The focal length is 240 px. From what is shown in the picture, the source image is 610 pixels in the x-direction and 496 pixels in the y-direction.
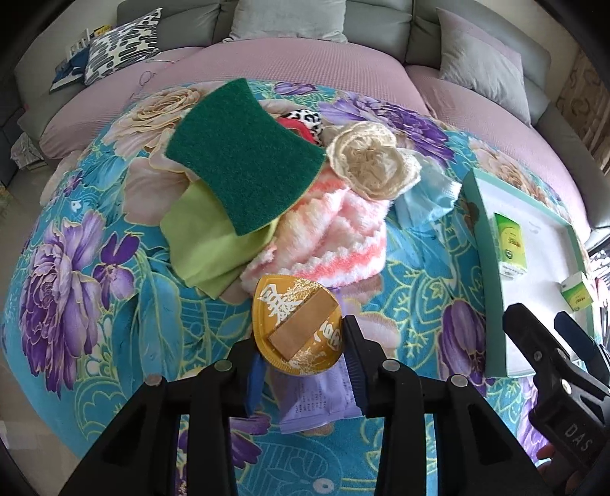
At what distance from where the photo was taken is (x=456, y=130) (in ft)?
0.959

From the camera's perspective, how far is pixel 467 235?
0.652 feet

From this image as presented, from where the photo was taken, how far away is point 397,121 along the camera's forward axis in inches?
10.74

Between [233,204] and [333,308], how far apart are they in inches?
3.27

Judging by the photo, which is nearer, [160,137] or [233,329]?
[233,329]

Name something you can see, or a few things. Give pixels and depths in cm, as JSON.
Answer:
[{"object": "pink-and-white knitted cloth", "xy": [327, 240], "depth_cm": 16.2}, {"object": "green sponge", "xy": [244, 163], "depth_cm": 12.7}, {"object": "lime cloth", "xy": [209, 244], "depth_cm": 16.0}, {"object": "purple packet", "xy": [316, 397], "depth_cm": 11.9}]

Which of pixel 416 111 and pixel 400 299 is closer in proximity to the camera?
pixel 400 299

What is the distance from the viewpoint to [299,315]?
101 millimetres

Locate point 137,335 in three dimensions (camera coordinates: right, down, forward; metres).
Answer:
(-0.130, 0.057, 0.143)

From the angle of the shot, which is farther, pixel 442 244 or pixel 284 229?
pixel 442 244

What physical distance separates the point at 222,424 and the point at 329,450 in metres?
0.114

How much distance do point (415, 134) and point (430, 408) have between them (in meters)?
0.324

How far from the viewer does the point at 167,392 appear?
0.062m

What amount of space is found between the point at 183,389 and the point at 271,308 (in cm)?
5.0

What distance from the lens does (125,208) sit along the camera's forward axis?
0.612 feet

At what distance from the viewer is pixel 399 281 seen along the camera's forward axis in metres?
0.175

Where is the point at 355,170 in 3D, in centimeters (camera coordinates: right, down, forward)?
(4.3, -7.7, 18.3)

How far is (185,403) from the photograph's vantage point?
6.2cm
